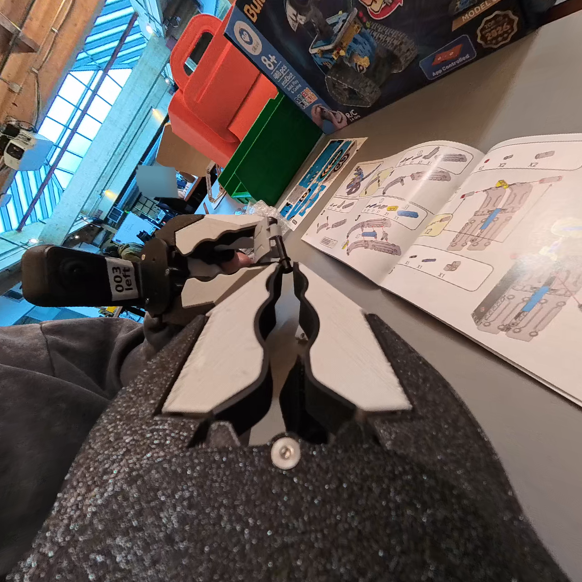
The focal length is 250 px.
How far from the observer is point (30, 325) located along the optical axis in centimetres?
36.7

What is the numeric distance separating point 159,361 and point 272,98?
2.462ft

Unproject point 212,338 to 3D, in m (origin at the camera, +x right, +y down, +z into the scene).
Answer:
(-0.026, 0.016, 0.084)

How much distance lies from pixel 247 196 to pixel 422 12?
366 mm

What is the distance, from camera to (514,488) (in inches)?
4.23

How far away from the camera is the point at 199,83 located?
0.589 meters

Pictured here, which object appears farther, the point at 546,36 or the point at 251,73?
the point at 251,73

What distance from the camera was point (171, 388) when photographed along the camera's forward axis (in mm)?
68

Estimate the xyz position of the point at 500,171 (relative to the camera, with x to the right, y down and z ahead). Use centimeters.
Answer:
(13.5, -7.8, 16.6)

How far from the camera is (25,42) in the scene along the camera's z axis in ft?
10.463

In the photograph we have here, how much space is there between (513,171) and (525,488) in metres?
0.170

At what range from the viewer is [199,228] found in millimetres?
207

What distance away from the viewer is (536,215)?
14.1cm

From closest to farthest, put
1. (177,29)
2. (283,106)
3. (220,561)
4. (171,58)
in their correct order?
(220,561) → (283,106) → (171,58) → (177,29)

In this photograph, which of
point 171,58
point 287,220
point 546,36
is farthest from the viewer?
point 171,58

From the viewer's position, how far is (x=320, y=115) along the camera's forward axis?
449mm

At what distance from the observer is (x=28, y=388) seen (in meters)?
0.285

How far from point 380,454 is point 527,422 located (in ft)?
0.360

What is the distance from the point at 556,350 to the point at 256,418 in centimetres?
13.5

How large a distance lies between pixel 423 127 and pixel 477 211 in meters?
0.168

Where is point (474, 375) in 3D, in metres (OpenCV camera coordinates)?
(0.097, 0.045, 0.136)

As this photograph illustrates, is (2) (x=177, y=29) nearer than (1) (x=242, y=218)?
No

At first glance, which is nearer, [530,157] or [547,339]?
[547,339]
